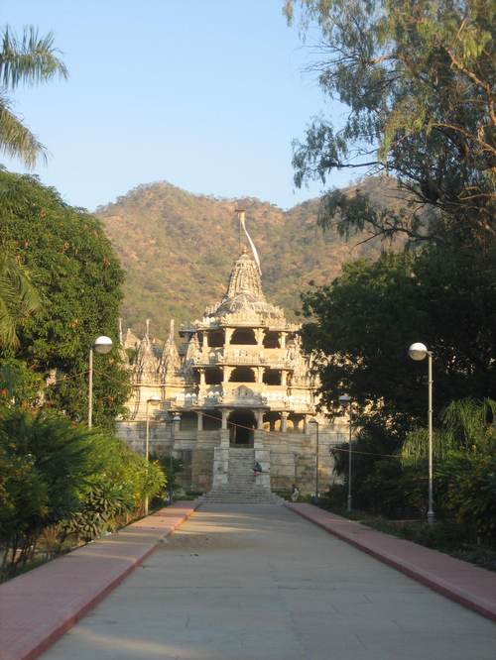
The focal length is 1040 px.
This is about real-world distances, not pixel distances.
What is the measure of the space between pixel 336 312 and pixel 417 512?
1025 cm

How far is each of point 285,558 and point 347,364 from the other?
20508 millimetres

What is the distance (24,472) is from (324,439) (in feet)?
163

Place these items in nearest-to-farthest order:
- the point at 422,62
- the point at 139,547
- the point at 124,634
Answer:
the point at 124,634, the point at 139,547, the point at 422,62

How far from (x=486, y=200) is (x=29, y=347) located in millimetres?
15801

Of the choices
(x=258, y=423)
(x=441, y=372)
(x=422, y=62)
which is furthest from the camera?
(x=258, y=423)

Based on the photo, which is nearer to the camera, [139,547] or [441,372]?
[139,547]

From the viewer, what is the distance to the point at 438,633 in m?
9.77

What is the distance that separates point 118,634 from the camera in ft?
31.4

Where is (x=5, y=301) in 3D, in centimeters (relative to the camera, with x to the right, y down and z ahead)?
(-480, -56, 2067)

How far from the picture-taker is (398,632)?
32.0 feet

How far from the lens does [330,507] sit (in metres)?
41.4

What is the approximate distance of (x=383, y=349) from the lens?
33.8 m

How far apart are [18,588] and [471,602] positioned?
5.28m

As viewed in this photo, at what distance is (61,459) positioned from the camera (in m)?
17.5

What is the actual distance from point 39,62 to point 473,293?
15.1 meters

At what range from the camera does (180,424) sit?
64812 millimetres

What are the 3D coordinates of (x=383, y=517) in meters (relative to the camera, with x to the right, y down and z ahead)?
(4.15, 5.76, 31.97)

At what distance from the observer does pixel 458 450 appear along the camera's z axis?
24.0m

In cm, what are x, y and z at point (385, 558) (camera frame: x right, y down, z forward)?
(232, 386, 1764)

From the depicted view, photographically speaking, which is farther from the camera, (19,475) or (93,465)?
(93,465)

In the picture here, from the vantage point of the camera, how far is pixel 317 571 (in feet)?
52.5

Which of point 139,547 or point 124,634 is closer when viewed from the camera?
point 124,634
